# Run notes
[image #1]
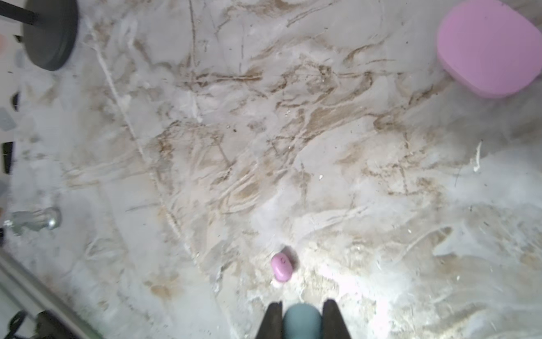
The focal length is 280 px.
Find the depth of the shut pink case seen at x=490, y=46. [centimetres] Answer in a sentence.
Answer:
The depth is 14.2 centimetres.
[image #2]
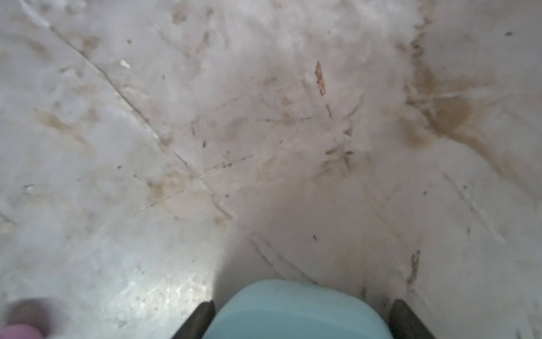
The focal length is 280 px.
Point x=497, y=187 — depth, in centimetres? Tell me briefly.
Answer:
Depth: 8.3 centimetres.
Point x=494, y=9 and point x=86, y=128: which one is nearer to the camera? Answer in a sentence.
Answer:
Point x=494, y=9 is in front.
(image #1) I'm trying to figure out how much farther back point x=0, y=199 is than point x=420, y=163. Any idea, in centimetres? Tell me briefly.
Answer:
Approximately 37.7 centimetres.
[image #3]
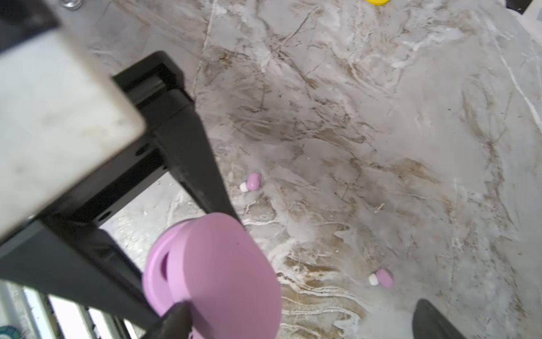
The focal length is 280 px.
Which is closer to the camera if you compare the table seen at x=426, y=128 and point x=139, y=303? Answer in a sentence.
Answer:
The nearer one is point x=139, y=303.
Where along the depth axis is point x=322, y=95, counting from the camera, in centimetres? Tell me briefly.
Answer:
Roughly 38.8 centimetres.
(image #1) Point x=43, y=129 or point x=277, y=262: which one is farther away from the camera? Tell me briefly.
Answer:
Point x=43, y=129.
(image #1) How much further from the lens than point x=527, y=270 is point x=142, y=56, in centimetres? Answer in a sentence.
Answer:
Depth difference is 17.5 centimetres.
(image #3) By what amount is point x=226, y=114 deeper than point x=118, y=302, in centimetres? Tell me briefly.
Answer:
26.9 centimetres.
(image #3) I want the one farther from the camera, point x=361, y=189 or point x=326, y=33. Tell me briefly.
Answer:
Point x=326, y=33, I'd say.
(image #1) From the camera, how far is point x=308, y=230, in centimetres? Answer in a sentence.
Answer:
That's 23.1 centimetres.
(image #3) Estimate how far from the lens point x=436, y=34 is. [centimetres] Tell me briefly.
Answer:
41.2 centimetres or so.
